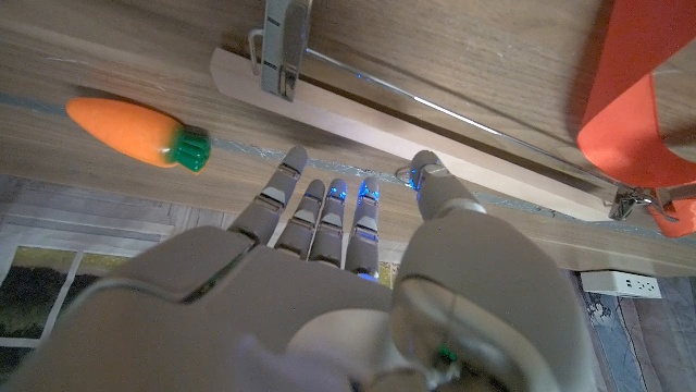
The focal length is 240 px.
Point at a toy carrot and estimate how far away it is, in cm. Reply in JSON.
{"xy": [136, 133], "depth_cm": 18.4}
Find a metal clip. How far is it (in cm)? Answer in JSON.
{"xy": [281, 48], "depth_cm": 10.6}
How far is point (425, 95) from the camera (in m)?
0.157
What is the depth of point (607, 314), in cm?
60.5
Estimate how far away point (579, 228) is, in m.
0.346
